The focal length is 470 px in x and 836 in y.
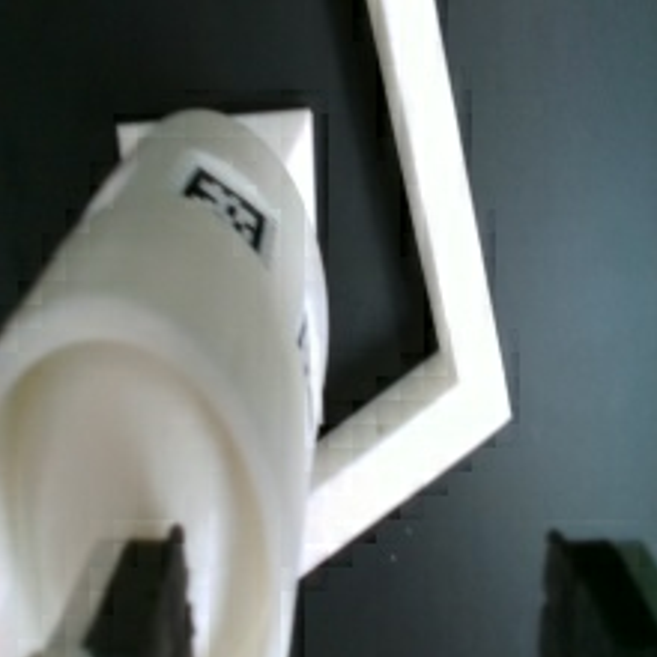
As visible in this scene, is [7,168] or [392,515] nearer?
[7,168]

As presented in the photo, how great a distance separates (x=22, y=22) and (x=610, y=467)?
323 mm

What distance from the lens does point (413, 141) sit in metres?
0.200

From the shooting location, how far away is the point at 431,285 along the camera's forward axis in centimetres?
22.8

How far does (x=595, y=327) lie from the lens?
252 millimetres

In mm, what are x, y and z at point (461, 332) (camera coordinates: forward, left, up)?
(215, -61, -1)

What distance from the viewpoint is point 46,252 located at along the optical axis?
225 millimetres

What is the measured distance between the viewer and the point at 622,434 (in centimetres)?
26.3

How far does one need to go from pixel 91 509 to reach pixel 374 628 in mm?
198

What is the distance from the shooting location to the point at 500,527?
26.4cm

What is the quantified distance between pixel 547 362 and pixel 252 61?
17.6 cm

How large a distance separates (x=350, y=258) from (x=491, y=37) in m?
0.090

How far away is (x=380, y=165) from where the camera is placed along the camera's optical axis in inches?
9.08

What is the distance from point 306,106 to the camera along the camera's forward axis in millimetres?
224

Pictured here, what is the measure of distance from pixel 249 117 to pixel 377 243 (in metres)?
0.071

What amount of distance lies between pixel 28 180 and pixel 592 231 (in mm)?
277

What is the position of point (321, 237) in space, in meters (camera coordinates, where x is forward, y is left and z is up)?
(0.233, 0.004, 0.025)

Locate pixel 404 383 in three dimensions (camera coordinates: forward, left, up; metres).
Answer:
(0.243, -0.039, -0.016)

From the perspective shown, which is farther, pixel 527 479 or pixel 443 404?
pixel 527 479

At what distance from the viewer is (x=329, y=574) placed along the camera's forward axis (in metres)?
0.261
